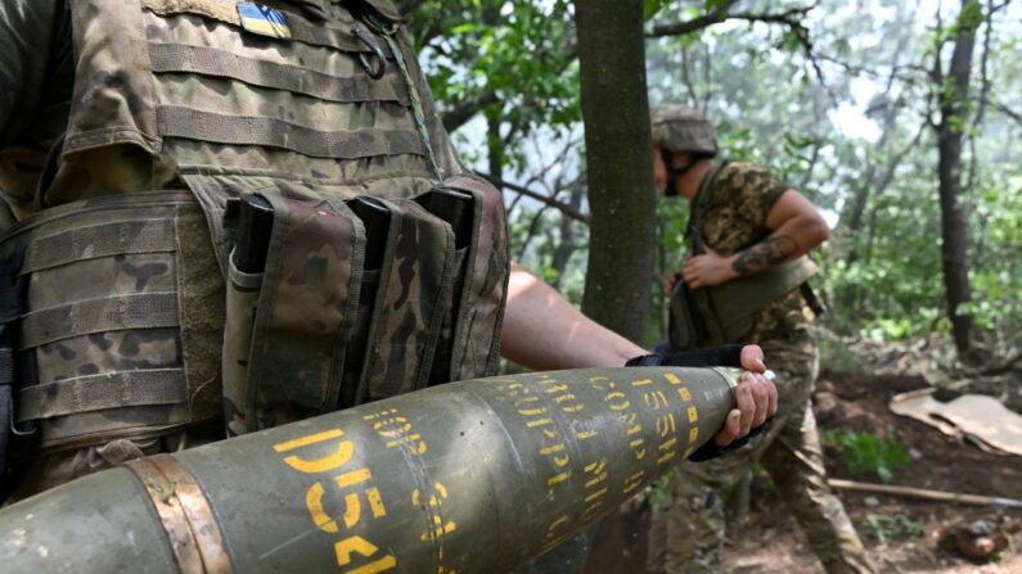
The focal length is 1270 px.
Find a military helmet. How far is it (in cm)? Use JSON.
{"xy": [683, 130], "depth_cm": 331.7}
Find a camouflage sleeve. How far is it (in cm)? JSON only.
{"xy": [748, 191], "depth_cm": 318.2}
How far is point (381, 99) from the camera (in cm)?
160.8
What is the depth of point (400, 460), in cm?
125.6
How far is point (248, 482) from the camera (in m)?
1.180
